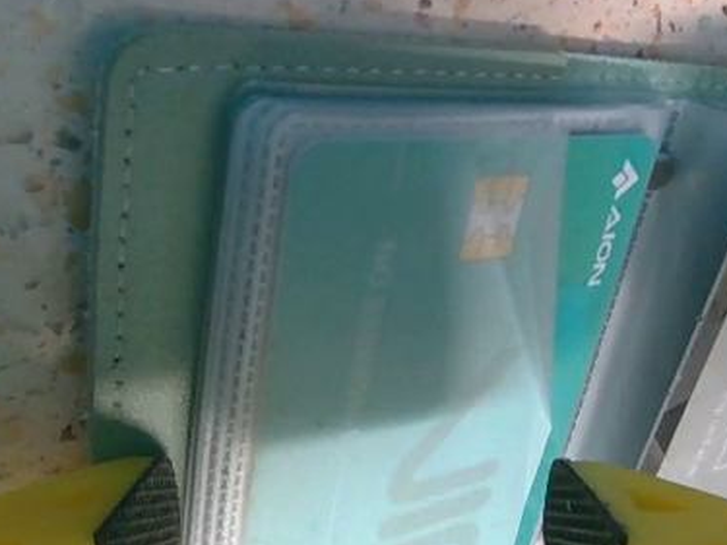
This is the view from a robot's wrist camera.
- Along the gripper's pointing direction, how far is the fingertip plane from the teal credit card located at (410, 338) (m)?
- Roughly 0.009 metres.
